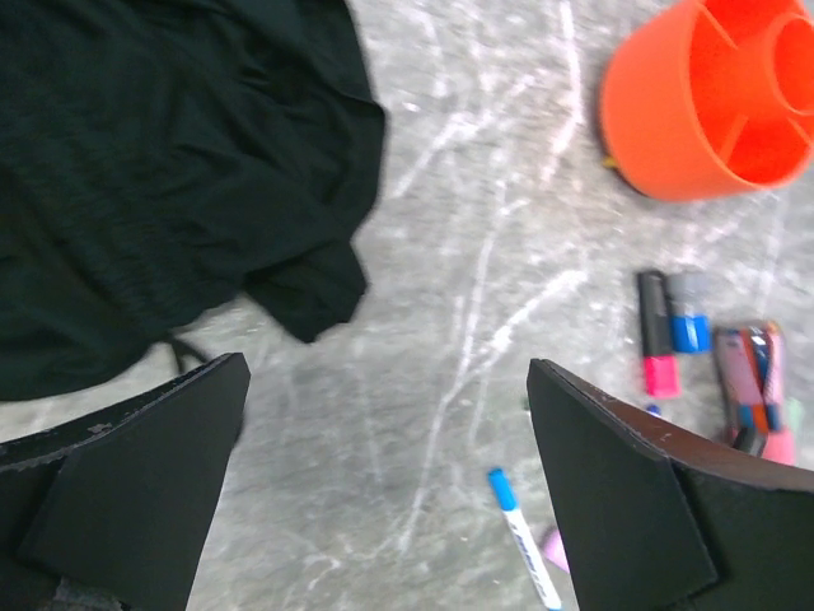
- Estimate the left/right move needed to align the gripper with the black cloth at <191, 143>.
- Should be 10.3 centimetres left.
- Depth reading at the black cloth at <191, 143>?
- Roughly 24.7 centimetres from the viewpoint.
